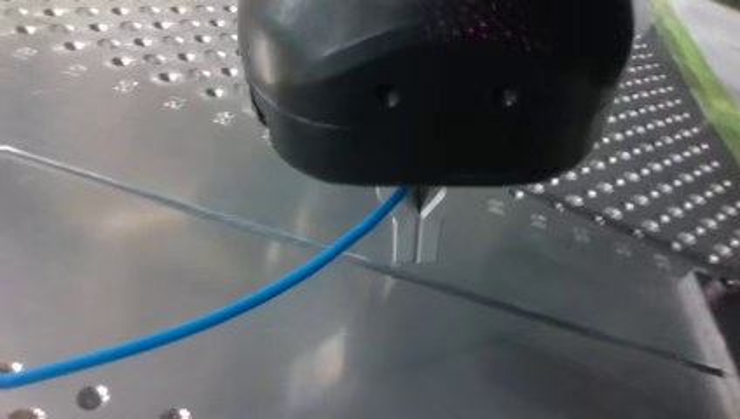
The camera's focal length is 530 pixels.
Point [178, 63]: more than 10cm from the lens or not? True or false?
True.
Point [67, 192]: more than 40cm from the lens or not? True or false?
False.
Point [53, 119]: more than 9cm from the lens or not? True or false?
True.
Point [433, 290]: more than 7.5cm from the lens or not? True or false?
True.
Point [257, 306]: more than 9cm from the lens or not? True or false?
True.
